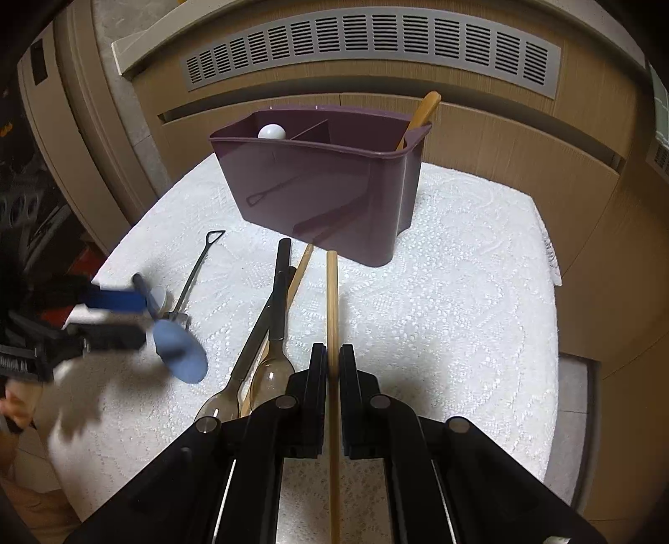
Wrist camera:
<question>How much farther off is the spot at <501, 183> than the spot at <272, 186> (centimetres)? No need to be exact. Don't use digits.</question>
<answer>Nine centimetres</answer>
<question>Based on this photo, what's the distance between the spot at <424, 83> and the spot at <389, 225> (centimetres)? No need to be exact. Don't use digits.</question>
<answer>Twenty-three centimetres</answer>
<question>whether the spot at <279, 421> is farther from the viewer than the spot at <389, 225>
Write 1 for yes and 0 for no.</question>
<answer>0</answer>
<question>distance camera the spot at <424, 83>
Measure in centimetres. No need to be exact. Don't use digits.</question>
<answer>Twenty-three centimetres</answer>
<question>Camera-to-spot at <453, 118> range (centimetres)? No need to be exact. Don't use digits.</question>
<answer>Twenty-five centimetres</answer>
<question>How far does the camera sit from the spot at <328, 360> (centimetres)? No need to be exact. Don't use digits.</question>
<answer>Twelve centimetres</answer>
